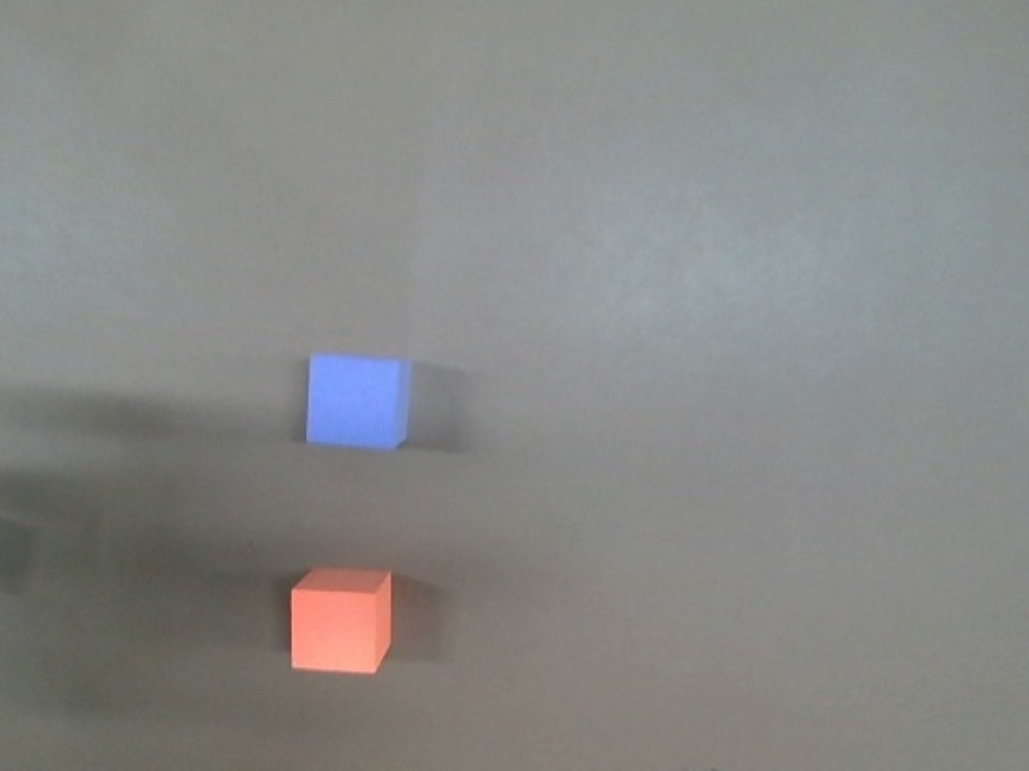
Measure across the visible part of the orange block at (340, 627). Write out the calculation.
True size: about 7.6 cm
Edge pixels: (339, 670), (342, 569)
Size in the image = sqrt((342 - 339)^2 + (670 - 569)^2) = 101 px
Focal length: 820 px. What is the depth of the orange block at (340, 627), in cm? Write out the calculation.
Depth = focal length * true size / size in the image = 820 * 7.6 / 101 = 61.7 cm
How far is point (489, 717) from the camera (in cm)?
66.0
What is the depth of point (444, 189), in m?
0.583
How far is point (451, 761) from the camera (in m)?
0.670
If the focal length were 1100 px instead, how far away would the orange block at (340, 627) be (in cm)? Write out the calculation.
Depth = focal length * true size / size in the image = 1100 * 7.6 / 101 = 82.8 cm
